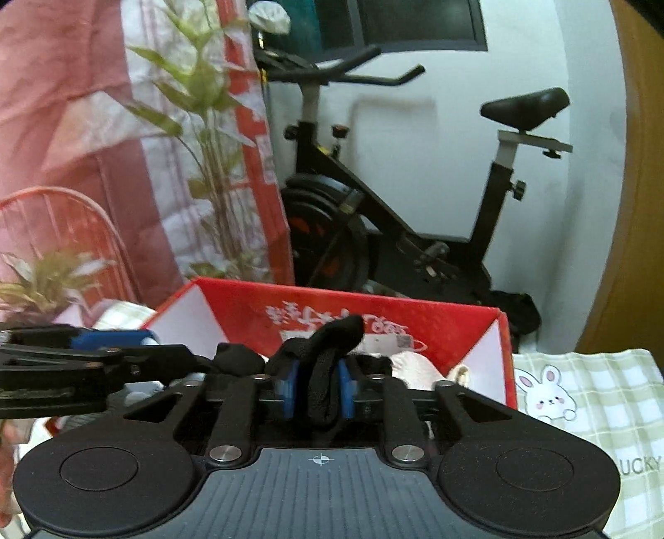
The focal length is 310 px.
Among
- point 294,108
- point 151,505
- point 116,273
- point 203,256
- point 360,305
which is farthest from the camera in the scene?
point 294,108

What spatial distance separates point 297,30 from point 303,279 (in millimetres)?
1157

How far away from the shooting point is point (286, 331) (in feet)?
0.99

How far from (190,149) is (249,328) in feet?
1.73

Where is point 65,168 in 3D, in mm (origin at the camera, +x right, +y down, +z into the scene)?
(-465, -224, 394)

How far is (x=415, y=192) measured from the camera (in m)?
1.06

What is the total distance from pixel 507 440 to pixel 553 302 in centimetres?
107.9

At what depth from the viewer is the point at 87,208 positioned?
18.05 inches

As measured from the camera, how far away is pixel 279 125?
3.304 ft

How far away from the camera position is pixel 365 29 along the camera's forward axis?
0.90 meters

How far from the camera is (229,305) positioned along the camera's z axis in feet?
1.04

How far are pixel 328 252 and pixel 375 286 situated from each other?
220 millimetres

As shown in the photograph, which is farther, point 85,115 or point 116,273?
point 116,273

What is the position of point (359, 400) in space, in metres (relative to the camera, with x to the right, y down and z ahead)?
(0.012, 0.034, 0.090)

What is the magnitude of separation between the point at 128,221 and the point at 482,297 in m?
0.98

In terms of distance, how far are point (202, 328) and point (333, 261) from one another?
2.552ft

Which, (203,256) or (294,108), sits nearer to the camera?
(203,256)

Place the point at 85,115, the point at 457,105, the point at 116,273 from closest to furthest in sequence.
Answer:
the point at 85,115 → the point at 116,273 → the point at 457,105

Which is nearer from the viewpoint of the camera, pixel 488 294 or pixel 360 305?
pixel 360 305

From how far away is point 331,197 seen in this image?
0.93 m

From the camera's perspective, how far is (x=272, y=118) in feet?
3.32

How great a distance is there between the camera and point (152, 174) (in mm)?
565

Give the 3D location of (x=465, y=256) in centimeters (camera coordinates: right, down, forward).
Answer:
(41.7, -9.8, 80.2)
